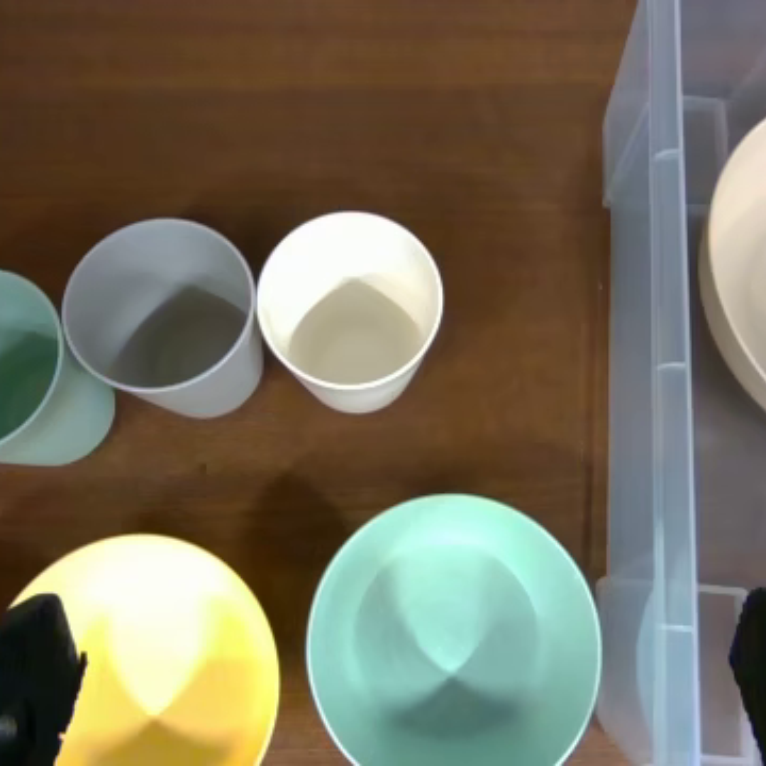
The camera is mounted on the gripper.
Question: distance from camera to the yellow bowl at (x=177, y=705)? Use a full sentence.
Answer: The camera sees the yellow bowl at (x=177, y=705) at a depth of 31.1 cm.

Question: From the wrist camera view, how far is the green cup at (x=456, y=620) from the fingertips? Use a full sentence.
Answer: The green cup at (x=456, y=620) is located 24.4 cm from the end effector's fingertips.

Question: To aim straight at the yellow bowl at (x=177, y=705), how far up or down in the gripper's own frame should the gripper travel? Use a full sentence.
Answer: Viewed through the wrist-mounted camera, the yellow bowl at (x=177, y=705) is displaced vertically from the gripper's boresight by 19.5 cm down.

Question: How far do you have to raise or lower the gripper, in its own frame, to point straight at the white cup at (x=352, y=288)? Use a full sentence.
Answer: The TCP, moving up or down in gripper coordinates to center on the white cup at (x=352, y=288), needs to go 3.7 cm down.

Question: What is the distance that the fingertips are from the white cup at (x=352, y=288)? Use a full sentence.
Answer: The distance separating the white cup at (x=352, y=288) from the fingertips is 26.6 cm.

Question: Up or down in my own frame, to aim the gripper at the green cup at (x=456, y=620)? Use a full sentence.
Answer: To aim directly at the green cup at (x=456, y=620), the end effector must shift, in its own frame, down.

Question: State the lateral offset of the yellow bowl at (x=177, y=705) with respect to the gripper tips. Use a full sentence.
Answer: Measured left/right from the fingertips, the yellow bowl at (x=177, y=705) sits 10.6 cm left.

